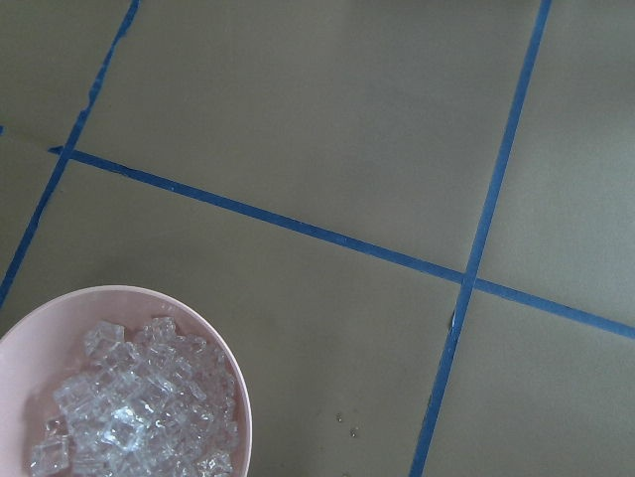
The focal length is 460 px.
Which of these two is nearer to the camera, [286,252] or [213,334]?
[213,334]

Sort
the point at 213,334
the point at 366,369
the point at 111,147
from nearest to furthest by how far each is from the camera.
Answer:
the point at 213,334, the point at 366,369, the point at 111,147

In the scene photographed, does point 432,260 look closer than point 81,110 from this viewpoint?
Yes

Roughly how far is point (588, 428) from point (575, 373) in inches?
1.83

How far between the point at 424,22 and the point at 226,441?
432mm

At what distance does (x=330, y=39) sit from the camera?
466 millimetres

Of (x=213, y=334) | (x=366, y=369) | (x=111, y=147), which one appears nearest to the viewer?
(x=213, y=334)

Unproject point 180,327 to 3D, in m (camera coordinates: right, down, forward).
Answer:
(-0.116, 0.076, 0.385)

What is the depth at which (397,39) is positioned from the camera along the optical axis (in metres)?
0.464

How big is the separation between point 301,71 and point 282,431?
0.340 metres

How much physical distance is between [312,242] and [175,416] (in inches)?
7.26

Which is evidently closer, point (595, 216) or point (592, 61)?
point (595, 216)

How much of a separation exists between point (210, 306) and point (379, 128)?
232 mm

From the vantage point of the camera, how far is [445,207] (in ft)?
1.410

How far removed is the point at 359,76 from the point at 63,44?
30.7 centimetres

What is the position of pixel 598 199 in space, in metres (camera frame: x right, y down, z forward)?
(0.262, -0.035, 0.428)

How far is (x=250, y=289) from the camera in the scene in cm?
41.9

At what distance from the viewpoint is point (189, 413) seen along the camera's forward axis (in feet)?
1.185

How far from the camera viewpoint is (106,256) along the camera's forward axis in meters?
0.429

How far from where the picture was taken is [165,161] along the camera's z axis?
1.461 feet

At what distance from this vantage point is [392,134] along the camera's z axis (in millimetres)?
445

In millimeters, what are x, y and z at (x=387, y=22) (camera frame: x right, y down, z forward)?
(70, -219, 468)

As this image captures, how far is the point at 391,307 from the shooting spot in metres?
0.413
